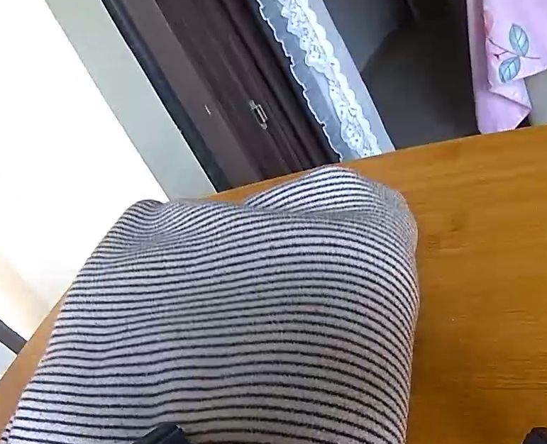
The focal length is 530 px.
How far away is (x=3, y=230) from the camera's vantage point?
86.5 centimetres

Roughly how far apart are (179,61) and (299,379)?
58.1 cm

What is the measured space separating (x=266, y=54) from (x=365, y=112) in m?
0.213

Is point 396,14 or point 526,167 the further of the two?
point 396,14

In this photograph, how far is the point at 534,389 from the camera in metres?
0.172

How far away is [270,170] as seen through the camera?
2.449ft

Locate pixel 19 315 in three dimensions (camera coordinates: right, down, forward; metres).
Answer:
(-0.551, 0.179, 1.037)

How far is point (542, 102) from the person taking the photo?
1.090 meters

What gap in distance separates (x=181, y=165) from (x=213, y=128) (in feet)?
0.210

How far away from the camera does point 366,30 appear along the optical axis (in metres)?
2.552

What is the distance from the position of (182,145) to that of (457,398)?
1.892ft

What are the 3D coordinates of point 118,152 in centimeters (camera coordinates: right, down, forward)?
(-19.6, -9.1, 64.8)

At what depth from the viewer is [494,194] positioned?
0.924ft

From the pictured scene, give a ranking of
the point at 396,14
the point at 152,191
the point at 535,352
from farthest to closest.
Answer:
the point at 396,14 → the point at 152,191 → the point at 535,352

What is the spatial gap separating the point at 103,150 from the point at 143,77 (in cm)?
10.4

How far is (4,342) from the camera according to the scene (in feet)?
2.747

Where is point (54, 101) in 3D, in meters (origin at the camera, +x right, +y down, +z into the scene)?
(-0.283, -0.162, 0.632)

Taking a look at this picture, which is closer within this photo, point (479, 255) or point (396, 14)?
point (479, 255)

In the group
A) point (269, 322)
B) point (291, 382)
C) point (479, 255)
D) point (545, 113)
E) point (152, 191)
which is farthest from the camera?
point (545, 113)

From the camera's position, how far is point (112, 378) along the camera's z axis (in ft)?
0.578

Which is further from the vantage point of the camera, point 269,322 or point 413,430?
point 413,430

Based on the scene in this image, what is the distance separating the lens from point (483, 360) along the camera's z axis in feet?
0.640

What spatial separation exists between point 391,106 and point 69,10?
1503 mm
